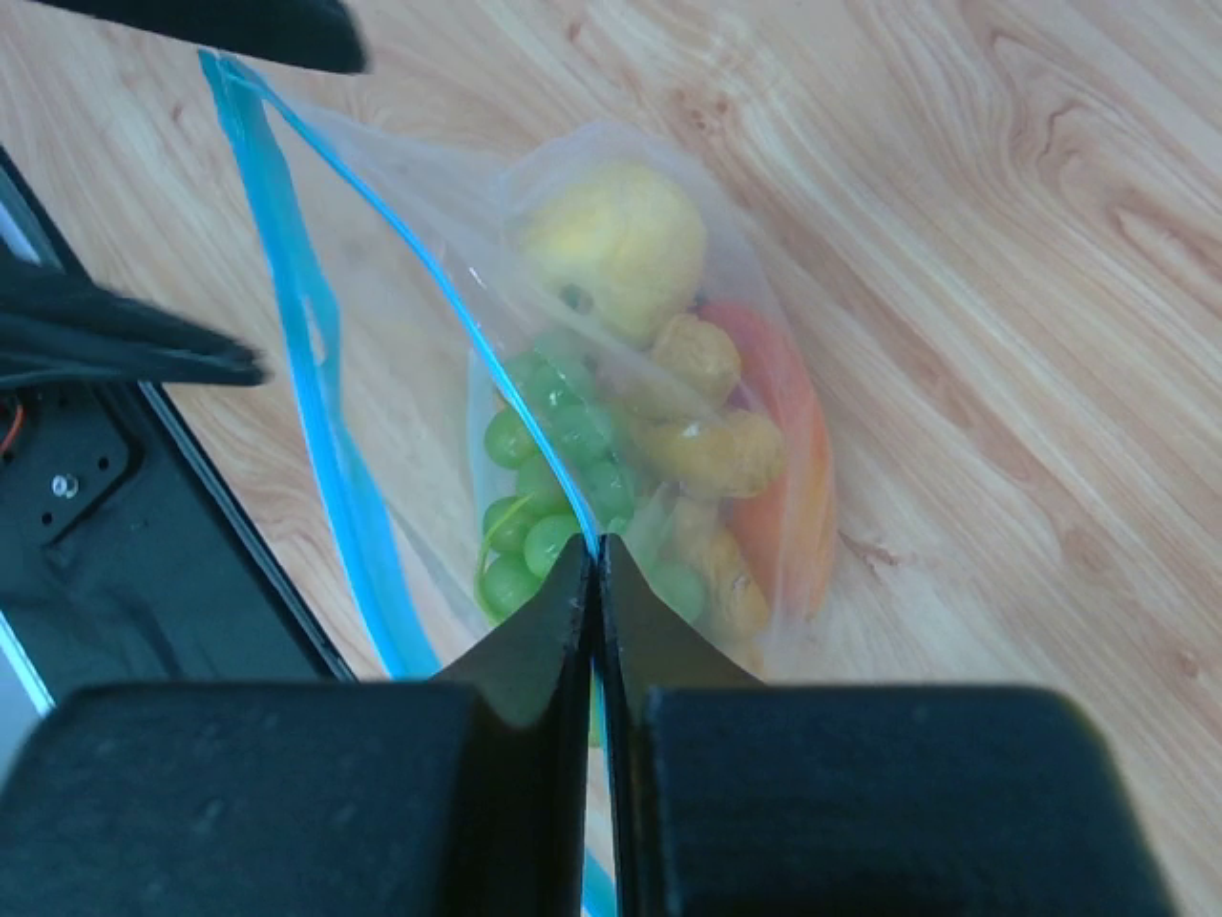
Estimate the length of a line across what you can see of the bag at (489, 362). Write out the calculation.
Real size: about 21.5 cm
Opposite edges: (301, 414), (767, 286)
Apparent size = sqrt((767 - 301)^2 + (414 - 286)^2) = 483 px
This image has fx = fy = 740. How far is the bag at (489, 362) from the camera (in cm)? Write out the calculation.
Distance from the camera = focal length * real size / apparent size = 740 * 21.5 / 483 = 32.9 cm
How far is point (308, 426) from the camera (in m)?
0.34
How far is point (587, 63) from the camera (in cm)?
32.4
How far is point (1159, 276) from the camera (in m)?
0.27
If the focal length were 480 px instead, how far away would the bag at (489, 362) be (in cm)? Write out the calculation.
Distance from the camera = focal length * real size / apparent size = 480 * 21.5 / 483 = 21.4 cm
